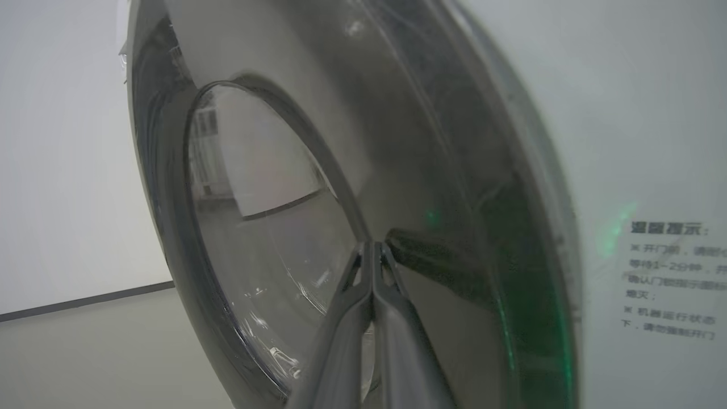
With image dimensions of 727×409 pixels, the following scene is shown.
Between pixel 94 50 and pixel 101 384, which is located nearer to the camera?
pixel 101 384

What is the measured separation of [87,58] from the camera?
1038 millimetres

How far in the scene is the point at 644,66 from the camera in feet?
0.267

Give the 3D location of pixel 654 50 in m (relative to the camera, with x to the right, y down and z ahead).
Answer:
(0.088, -0.046, 0.079)

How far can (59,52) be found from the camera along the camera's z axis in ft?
3.200

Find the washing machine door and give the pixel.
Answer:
[431, 142]

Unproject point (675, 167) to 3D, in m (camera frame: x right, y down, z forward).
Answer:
(0.097, -0.011, 0.082)

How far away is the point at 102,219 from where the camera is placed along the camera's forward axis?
3.607ft

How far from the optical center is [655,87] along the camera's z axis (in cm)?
8.1

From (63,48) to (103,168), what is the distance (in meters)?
0.462

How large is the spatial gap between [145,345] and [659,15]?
1164 millimetres

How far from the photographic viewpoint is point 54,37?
0.982 m

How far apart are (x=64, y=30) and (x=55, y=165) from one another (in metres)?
0.504

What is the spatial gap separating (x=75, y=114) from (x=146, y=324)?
833 millimetres

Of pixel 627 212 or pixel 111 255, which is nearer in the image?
pixel 627 212

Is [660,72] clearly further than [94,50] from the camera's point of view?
No

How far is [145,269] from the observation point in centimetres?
120.3

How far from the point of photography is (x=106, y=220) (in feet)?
3.633
